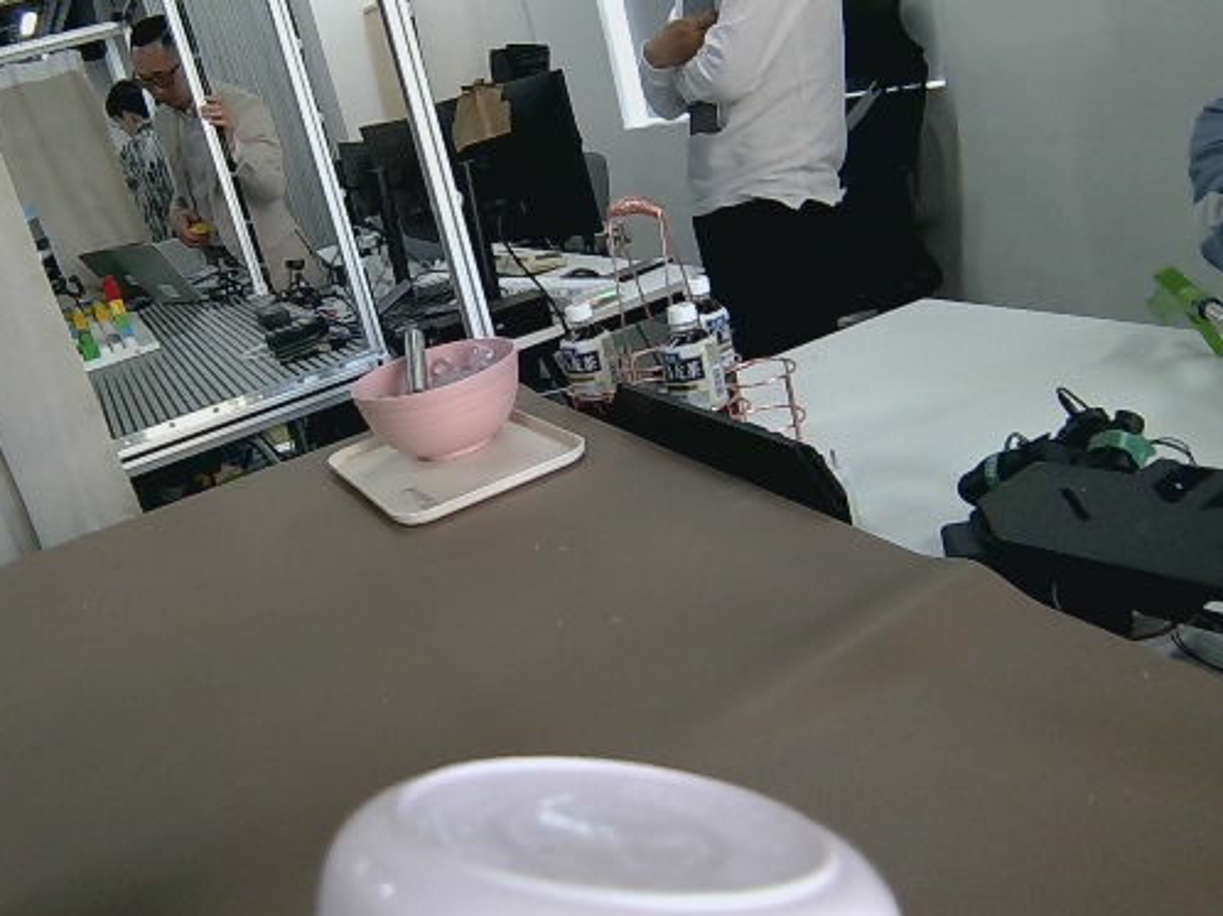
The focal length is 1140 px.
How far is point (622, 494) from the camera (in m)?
1.057
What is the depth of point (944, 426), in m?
1.254
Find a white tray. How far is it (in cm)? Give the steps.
Position in the image: (411, 489)
Edge pixels: (354, 488), (584, 447)
Apparent span = √((584 - 354)² + (488 - 447)²) = 234 px
Actual span ≈ 26.5 cm
Depth = focal length × actual span / apparent span = 1140 × 26.5 / 234 = 129.1 cm
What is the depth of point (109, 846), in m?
0.734
